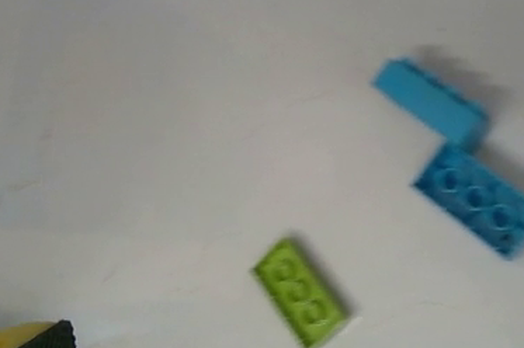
If someone said the green brick at (x=301, y=295) is to the right of the blue brick at (x=500, y=215) in this photo, would they be right? -> No.
Would pushing the blue brick at (x=500, y=215) to the left, as seen from the camera, move it toward the green brick at (x=301, y=295)? -> Yes.
Cropping slivers off the image's upper edge, which object is lost sooner, the blue brick at (x=500, y=215) or the green brick at (x=301, y=295)? -> The blue brick.
